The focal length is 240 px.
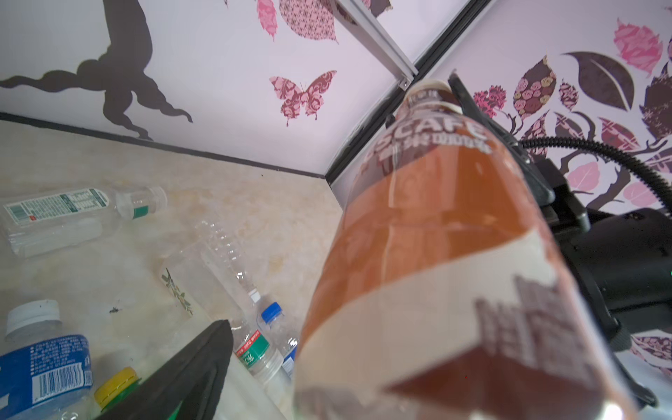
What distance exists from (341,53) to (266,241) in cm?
45.9

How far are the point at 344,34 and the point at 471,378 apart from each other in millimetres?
641

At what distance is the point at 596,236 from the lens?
168 mm

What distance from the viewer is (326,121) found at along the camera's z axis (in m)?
0.732

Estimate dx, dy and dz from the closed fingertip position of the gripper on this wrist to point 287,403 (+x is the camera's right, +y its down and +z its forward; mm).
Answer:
(-76, 232, 254)

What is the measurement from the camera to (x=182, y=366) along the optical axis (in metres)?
0.072

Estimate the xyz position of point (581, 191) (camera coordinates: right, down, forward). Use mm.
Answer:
(505, -15, 488)

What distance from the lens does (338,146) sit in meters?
0.843

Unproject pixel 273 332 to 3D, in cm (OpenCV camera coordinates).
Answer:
(-10.8, 20.0, 37.9)

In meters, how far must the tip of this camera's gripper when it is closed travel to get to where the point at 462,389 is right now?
0.070

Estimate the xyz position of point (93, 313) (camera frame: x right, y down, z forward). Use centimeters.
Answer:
(-28.8, 12.5, 27.4)

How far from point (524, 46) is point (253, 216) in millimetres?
742

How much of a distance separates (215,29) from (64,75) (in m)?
0.239

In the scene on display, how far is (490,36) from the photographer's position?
2.001 ft

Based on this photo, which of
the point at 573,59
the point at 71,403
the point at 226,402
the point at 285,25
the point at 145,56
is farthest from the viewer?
the point at 573,59

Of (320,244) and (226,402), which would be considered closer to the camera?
(226,402)

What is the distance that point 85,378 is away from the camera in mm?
213

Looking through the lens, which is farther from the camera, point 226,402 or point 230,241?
point 230,241

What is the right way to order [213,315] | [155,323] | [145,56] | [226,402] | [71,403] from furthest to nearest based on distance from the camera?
[145,56]
[213,315]
[155,323]
[226,402]
[71,403]

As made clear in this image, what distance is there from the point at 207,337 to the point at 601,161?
27.76 inches

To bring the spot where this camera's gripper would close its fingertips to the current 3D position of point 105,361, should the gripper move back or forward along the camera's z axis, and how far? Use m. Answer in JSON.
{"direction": "forward", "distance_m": 0.163}

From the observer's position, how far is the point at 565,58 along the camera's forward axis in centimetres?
51.5

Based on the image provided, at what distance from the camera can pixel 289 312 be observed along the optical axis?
1.438ft

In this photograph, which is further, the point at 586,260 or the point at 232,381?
the point at 232,381

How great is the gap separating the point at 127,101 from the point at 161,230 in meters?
0.243

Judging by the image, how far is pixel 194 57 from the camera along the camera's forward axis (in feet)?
1.441

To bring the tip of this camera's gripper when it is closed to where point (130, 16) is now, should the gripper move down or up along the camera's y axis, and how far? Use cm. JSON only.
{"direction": "up", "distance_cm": 31.3}
